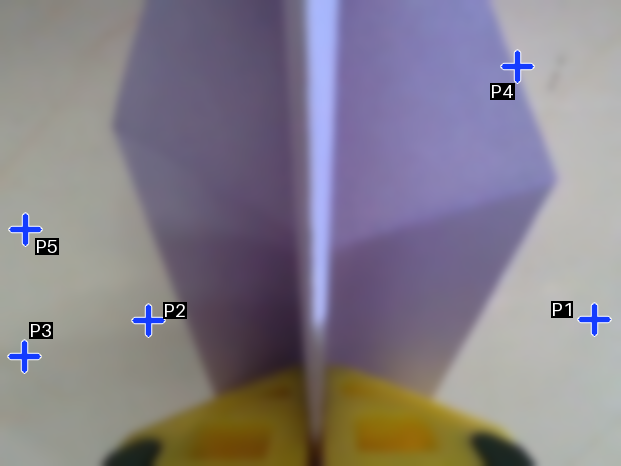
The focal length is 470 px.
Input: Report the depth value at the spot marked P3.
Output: 4.3 in
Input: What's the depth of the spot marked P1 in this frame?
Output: 4.5 in
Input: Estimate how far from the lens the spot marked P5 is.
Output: 4.0 in
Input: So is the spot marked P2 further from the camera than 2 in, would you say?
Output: Yes
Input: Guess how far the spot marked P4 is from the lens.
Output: 3.8 in
